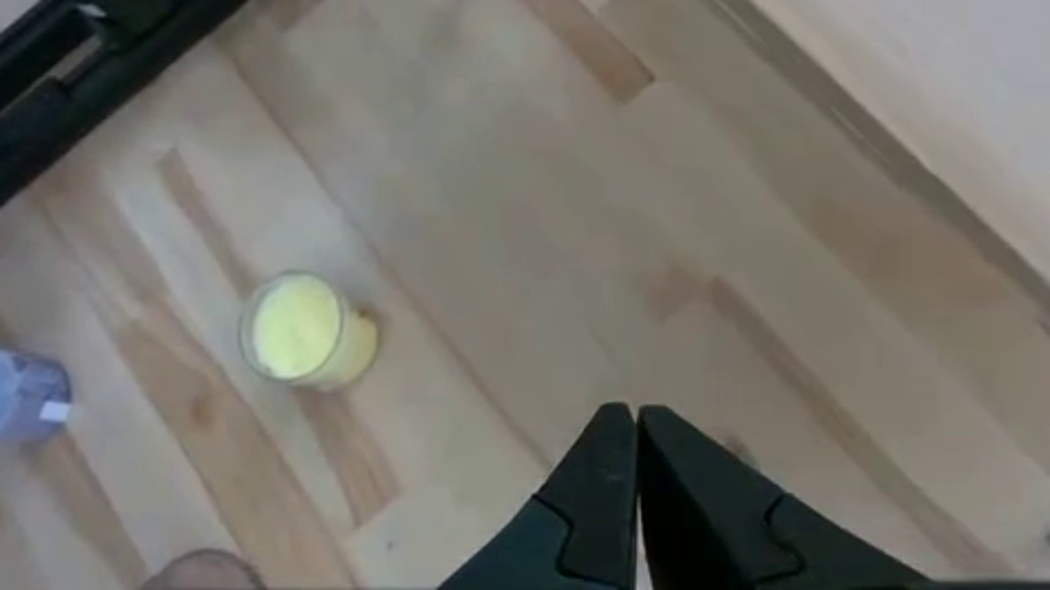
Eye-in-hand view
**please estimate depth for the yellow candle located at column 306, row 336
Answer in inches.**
I'd estimate 12.7 inches.

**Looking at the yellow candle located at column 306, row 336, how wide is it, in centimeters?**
Maybe 5.9 centimeters.

